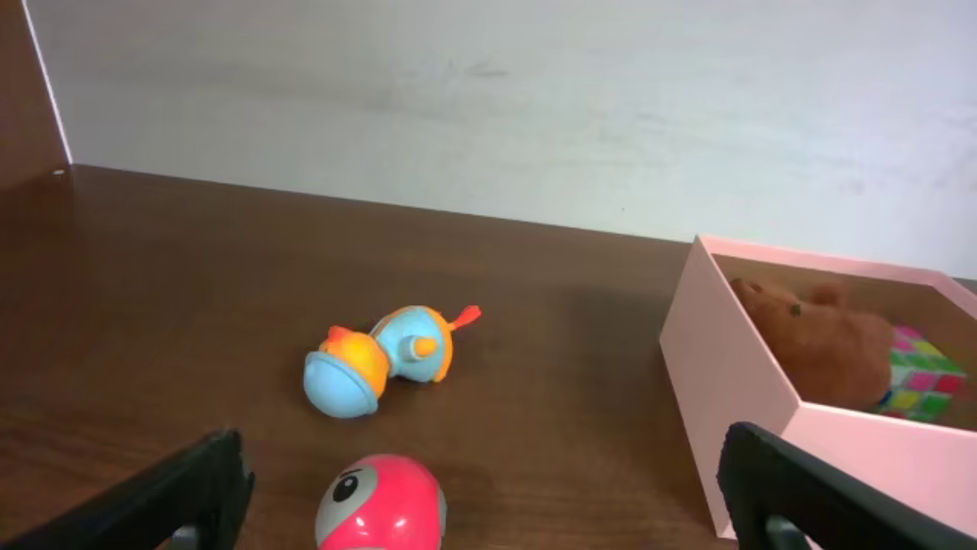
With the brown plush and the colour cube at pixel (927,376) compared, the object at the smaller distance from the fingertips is the brown plush.
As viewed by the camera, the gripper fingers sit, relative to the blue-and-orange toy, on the right.
